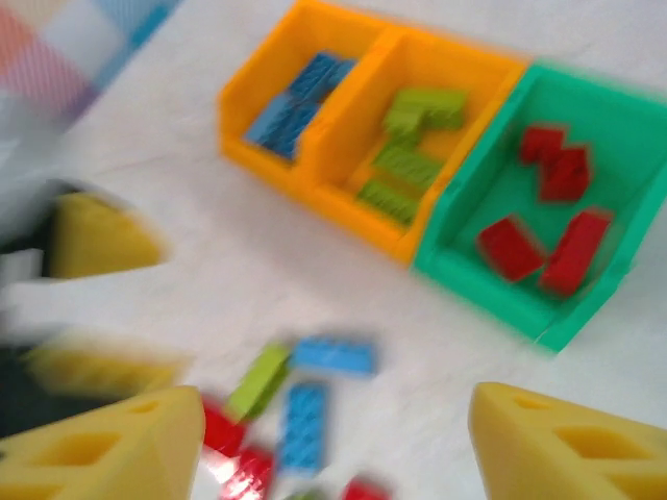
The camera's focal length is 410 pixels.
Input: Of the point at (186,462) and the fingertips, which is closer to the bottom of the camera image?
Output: The point at (186,462).
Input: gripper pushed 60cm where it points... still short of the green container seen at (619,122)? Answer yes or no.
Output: No.
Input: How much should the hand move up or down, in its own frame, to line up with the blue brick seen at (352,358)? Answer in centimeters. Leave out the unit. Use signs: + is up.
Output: -14.4
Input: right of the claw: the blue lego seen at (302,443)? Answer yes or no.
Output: No.
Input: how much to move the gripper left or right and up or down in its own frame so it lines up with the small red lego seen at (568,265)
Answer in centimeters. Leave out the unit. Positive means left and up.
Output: (-17.2, -6.7)
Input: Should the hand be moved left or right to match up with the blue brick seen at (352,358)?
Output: right
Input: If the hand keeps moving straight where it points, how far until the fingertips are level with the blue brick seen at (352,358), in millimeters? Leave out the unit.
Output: 182
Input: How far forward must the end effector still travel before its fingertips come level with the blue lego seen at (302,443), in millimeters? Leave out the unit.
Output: 152
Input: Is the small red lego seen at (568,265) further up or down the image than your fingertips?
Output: Up.
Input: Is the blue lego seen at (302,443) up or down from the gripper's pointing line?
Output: down
